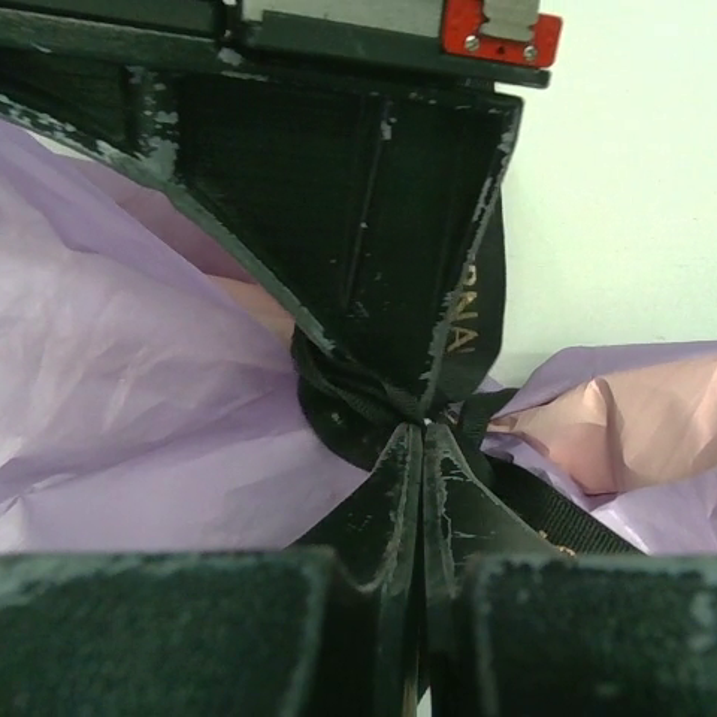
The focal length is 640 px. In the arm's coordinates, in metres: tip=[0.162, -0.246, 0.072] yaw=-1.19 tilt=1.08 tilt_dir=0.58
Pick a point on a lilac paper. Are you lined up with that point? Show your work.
Lilac paper: pixel (47, 407)
Going straight down, the gripper lands at: (495, 444)
Offset right in the picture ≈ -0.127 m
Offset up in the picture ≈ 0.012 m
Picture right, in the arm's axes = (cos(yaw), sin(yaw)) = (cos(-1.19), sin(-1.19)) = (0.372, -0.928)
Picture up, in the arm's axes = (-sin(yaw), cos(yaw)) = (0.928, 0.372)
Move = offset right × picture right + offset up × picture up = -0.127 × (0.372, -0.928) + 0.012 × (0.928, 0.372) = (-0.036, 0.122) m
Target = tip + move = (0.162, -0.246) + (-0.036, 0.122) = (0.126, -0.124) m
Length of the move = √((-0.036)² + 0.122²) = 0.127 m
Lined up (within 0.02 m)? 0.127 ≥ 0.02, so no
